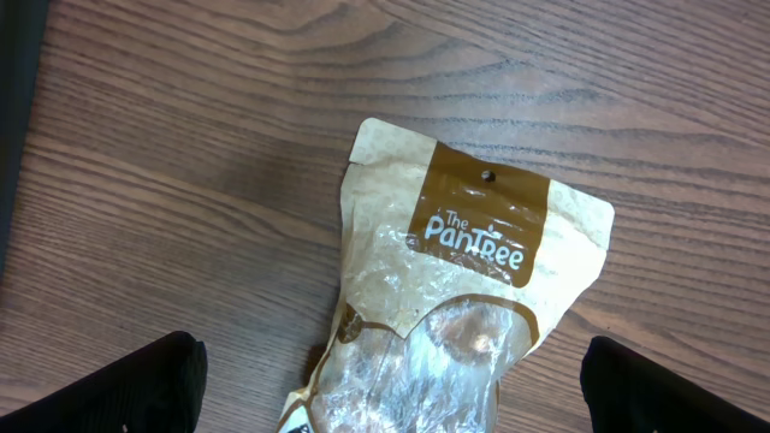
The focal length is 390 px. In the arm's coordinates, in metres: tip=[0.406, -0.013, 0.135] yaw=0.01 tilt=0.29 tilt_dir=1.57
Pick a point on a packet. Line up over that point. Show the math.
Packet: at (477, 239)
Going straight down, the gripper lands at: (384, 244)
Offset right in the image ≈ 0.048 m
Offset up in the image ≈ 0.004 m
Image right, in the arm's axes = (cos(yaw), sin(yaw)) = (cos(0.01), sin(0.01)) = (1.000, 0.010)
Image up, in the arm's axes = (-sin(yaw), cos(yaw)) = (-0.010, 1.000)
Move = offset right * image right + offset up * image up = 0.048 * (1.000, 0.010) + 0.004 * (-0.010, 1.000) = (0.048, 0.004) m
New position = tip + move = (0.406, -0.013) + (0.048, 0.004) = (0.454, -0.009) m
Distance to move = sqrt(0.048^2 + 0.004^2) = 0.048 m
Lined up before moving (within 0.02 m)? 0.048 >= 0.02, so no
